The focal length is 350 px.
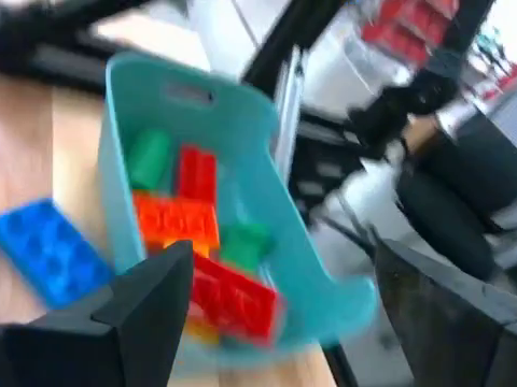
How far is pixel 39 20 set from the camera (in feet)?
0.788

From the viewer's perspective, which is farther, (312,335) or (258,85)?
(258,85)

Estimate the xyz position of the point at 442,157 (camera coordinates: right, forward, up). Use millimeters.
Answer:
(754, 1426, 147)

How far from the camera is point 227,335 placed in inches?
8.54

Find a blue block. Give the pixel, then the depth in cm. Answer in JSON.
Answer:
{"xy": [47, 250], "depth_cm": 18.9}

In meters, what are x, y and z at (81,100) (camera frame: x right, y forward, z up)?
(-0.151, 0.294, 0.079)

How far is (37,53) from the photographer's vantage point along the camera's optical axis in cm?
26.6

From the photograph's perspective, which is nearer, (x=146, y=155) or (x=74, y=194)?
(x=74, y=194)

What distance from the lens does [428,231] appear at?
1.294 meters

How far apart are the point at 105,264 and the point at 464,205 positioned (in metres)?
1.597

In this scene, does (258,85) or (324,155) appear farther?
(324,155)

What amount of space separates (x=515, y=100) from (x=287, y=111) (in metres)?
1.465

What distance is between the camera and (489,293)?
0.232 feet

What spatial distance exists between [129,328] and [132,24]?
43.1 cm

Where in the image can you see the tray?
[125,161]

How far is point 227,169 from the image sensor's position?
32.1cm

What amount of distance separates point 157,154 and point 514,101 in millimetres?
1589

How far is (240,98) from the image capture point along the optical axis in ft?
0.972

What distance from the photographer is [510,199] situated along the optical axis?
1.394m
